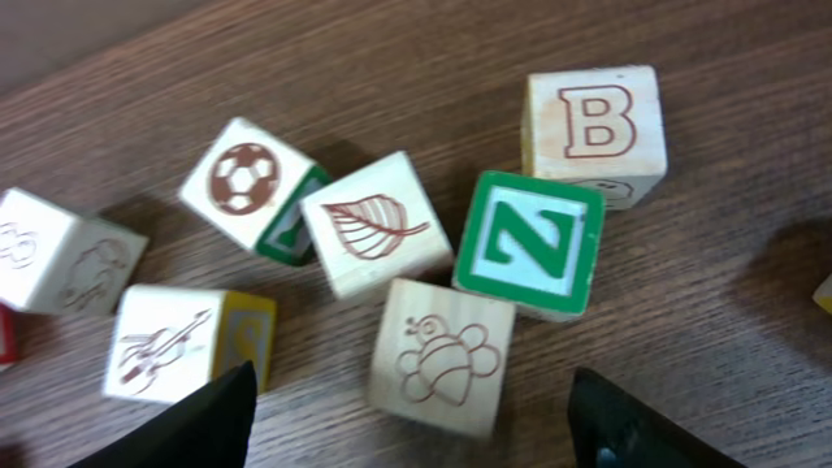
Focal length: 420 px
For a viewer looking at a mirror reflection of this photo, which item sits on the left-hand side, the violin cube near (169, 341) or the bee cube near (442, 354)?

the bee cube

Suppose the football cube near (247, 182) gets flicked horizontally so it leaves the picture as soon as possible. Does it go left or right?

left

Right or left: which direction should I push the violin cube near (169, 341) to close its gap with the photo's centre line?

right

